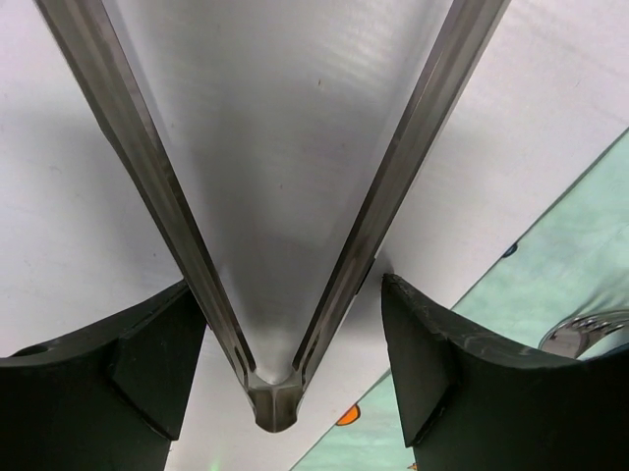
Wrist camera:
What is the distance between the camera and pixel [435, 320], in inches? Roughly is fine. Just the number. 4
Tell me if pixel [262, 65] is nearer to the camera than 8.1 inches. Yes
How far back from the lens is pixel [575, 108], in inches? Roughly is fine. Just the number. 4
